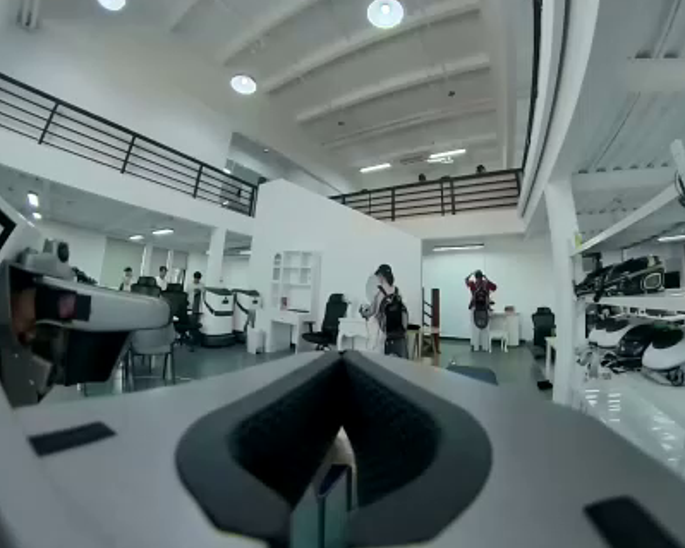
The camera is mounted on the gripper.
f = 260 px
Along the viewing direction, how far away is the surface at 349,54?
4.19 metres

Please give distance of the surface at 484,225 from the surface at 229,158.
6.08 metres

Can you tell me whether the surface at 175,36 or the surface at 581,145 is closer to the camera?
the surface at 581,145

